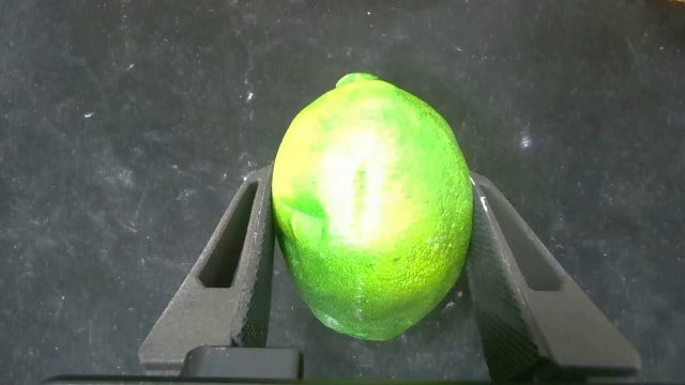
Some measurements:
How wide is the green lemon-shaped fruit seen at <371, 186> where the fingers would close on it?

Probably around 6.1cm.

